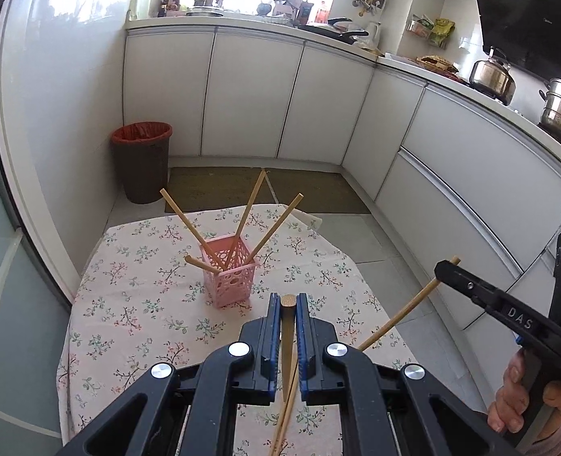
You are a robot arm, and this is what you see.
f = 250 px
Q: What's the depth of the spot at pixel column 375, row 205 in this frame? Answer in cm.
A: approx. 116.5 cm
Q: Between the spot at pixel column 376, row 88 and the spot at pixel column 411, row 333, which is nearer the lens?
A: the spot at pixel column 411, row 333
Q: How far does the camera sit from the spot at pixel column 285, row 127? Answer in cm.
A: approx. 119.3 cm
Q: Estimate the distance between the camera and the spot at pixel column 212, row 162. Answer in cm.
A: approx. 123.8 cm
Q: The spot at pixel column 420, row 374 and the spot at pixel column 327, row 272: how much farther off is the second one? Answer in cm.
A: approx. 47.0 cm
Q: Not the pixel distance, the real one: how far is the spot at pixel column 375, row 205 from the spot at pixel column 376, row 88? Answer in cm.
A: approx. 61.1 cm
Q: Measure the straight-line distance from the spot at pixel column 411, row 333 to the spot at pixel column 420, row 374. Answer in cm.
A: approx. 85.5 cm
